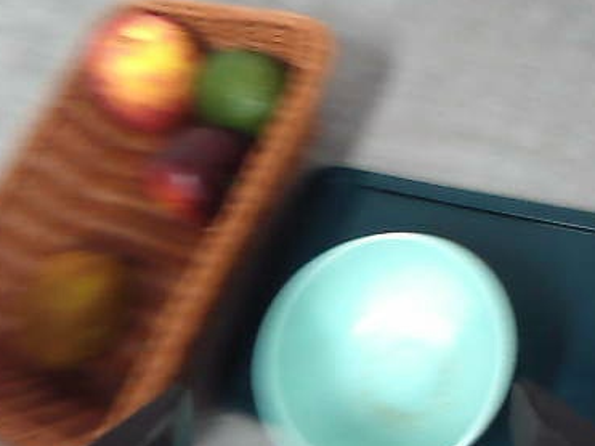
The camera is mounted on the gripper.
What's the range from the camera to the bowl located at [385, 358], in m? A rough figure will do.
0.39 m

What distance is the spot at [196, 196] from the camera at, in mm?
429 mm

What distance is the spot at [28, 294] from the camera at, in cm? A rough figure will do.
45 cm

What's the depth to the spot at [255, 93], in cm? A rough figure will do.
44 cm

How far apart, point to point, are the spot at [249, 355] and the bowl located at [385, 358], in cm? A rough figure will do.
9 cm

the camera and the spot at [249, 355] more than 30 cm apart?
yes

